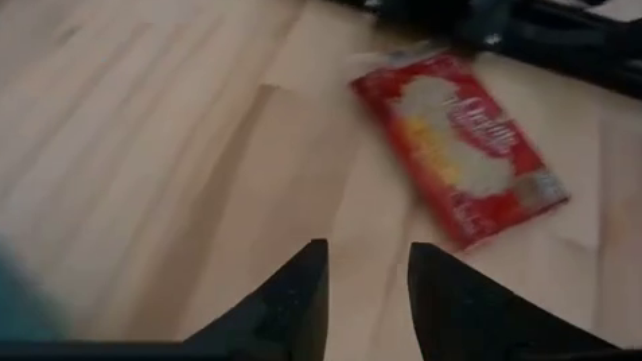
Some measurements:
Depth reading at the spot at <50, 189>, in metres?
The spot at <50, 189> sits about 0.292 m away.
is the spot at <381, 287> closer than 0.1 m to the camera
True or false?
false
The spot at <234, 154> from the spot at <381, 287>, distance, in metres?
It's about 0.140 m.
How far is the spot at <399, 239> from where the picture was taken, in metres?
Looks like 0.298 m.
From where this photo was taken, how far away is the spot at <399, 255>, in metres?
0.292 m, roughly.
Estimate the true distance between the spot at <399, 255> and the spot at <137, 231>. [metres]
The distance is about 0.172 m.
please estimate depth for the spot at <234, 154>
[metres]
0.319 m.
